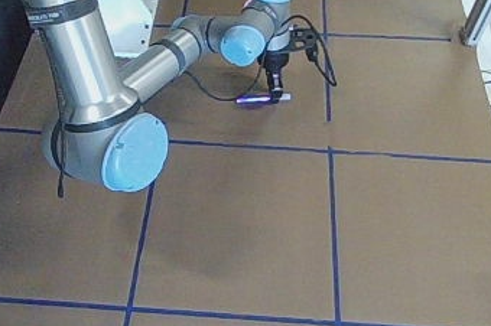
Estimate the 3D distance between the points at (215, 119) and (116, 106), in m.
0.57
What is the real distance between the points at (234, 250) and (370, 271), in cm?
27.5
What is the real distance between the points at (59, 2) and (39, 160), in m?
0.64
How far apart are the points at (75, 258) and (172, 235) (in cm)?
20.0
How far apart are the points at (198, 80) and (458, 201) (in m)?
0.68
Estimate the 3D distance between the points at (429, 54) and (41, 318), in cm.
114.2
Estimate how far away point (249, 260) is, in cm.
108.0
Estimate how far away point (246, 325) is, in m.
1.00
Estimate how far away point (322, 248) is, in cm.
109.3
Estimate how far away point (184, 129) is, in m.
1.27
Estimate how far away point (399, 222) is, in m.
1.13
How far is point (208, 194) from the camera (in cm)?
116.7
